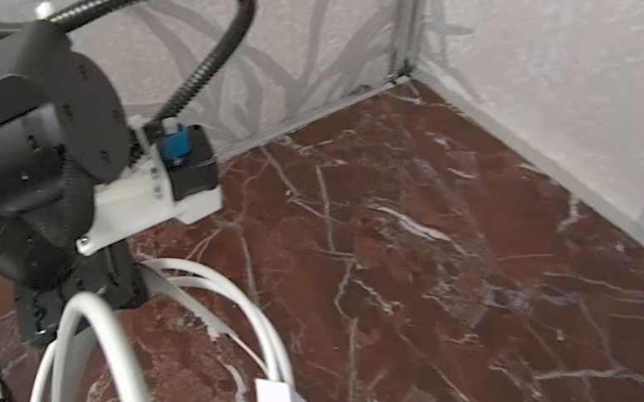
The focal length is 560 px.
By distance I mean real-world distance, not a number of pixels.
The direct distance between the spot at pixel <287, 159> and the spot at pixel <320, 85> works out to 182 millimetres.
Relative to the camera, the spot at pixel <320, 85> sits at a depth of 957 millimetres.
As the crow flies, the spot at pixel <490, 201> to the spot at pixel <445, 331> is 194 millimetres.
For the spot at pixel <10, 375> versus the spot at pixel <490, 201>, the deeper object is the spot at pixel <490, 201>.
